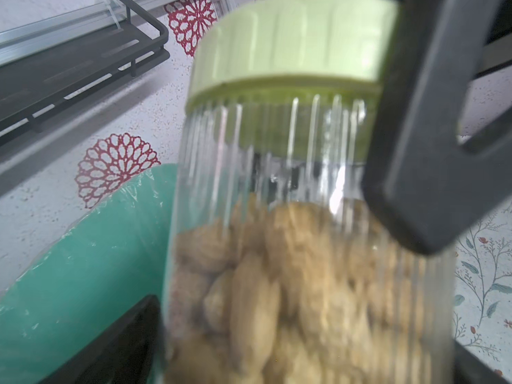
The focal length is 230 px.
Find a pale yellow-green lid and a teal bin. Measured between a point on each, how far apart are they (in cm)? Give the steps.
Pale yellow-green lid: pixel (312, 34), depth: about 4.6 cm
Teal bin: pixel (100, 269), depth: about 24.3 cm
Offset across the image: about 22.8 cm
Depth offset = 24.3 - 4.6 = 19.7 cm
Straight-line distance = sqrt(offset across the image^2 + depth offset^2) = sqrt(22.8^2 + 19.7^2) = 30.1 cm
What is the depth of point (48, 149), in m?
0.374
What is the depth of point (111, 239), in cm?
25.6
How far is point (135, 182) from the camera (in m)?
0.281
